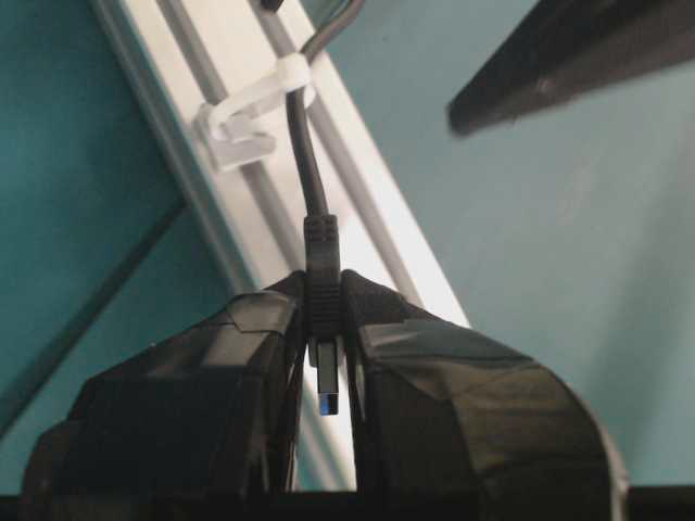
Depth reading at the point at x=578, y=192?
11.3 in
Depth reading at the point at x=446, y=192?
10.4 in
Depth reading at the point at x=114, y=253?
8.4 in
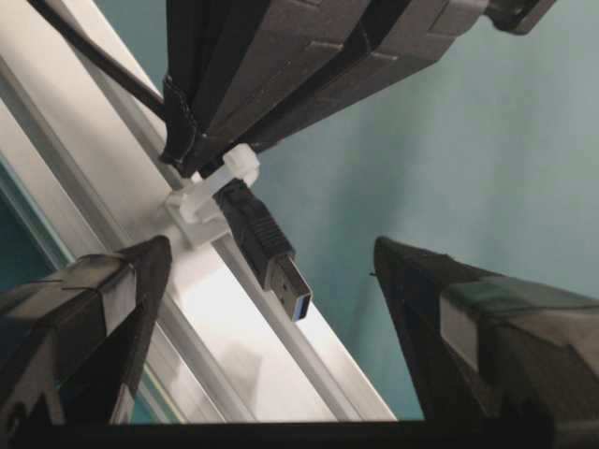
Depth reading at the point at x=51, y=351?
3.4 in
Depth reading at the point at x=264, y=344?
7.4 in
Depth reading at the point at x=178, y=144?
6.5 in
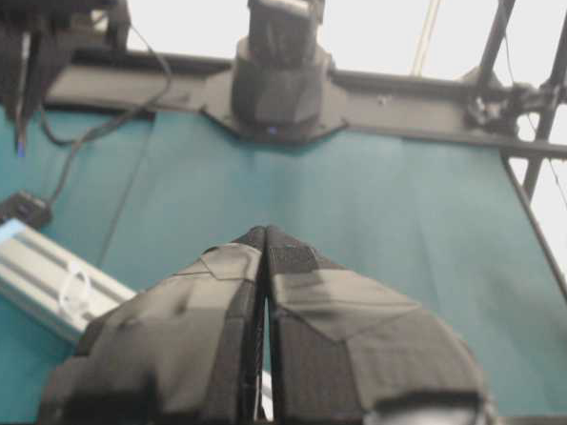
Depth reading at the point at x=128, y=52?
37.1 in
Depth reading at the point at x=455, y=275?
24.6 in
Depth reading at the point at x=101, y=91?
33.5 in
